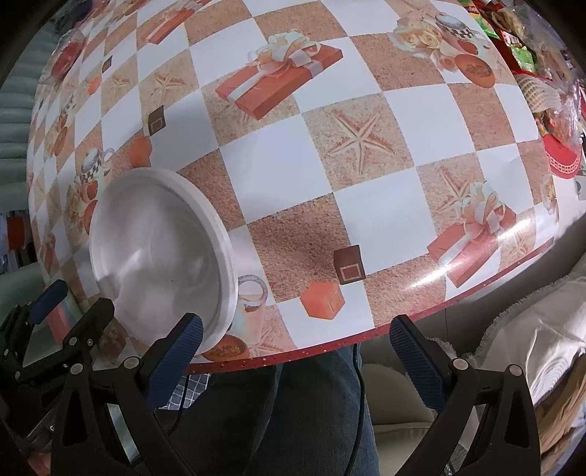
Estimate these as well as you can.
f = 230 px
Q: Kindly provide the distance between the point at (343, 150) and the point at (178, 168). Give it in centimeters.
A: Around 12.6 centimeters, point to point.
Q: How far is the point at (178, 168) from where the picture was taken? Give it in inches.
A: 6.1 inches, roughly.
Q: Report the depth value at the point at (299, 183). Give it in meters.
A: The depth is 0.148 meters.
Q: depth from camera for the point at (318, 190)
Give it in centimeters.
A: Looks like 14.8 centimeters.
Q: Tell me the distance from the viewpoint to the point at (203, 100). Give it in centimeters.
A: Approximately 14.1 centimeters.
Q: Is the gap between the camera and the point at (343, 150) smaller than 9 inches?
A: Yes
